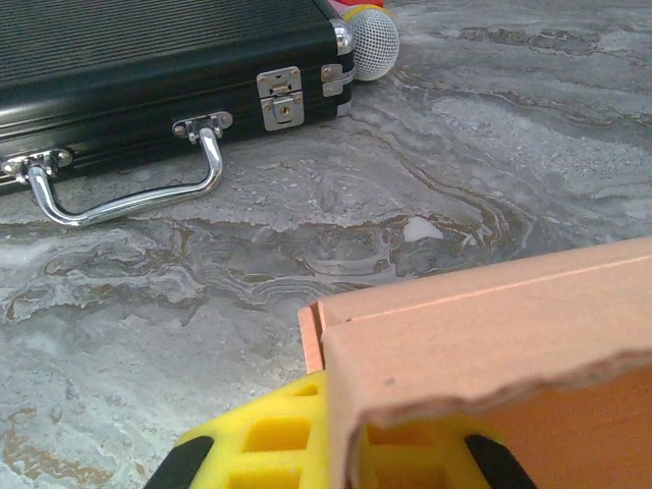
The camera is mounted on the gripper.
A tool is carried from the chrome handle straight over to the metal latch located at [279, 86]. Does it head right or left in the picture?
(A) left (B) right
B
If this photo were flipped vertically, top to bottom, would the chrome handle be on the right or left side of the metal latch?
(A) left (B) right
A
